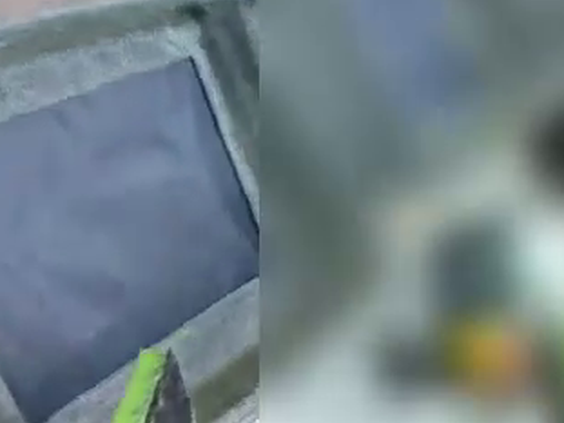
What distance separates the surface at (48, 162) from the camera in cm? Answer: 36.2cm
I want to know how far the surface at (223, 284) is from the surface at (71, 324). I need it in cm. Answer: 11.4cm
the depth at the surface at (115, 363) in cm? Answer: 37.6cm
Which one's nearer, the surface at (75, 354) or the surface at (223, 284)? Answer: the surface at (75, 354)
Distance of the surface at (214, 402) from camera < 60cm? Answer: yes
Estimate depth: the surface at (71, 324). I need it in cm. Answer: 36.1cm
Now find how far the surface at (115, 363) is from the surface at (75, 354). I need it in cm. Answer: 2.7cm
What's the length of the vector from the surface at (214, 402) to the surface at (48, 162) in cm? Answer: 16.8cm
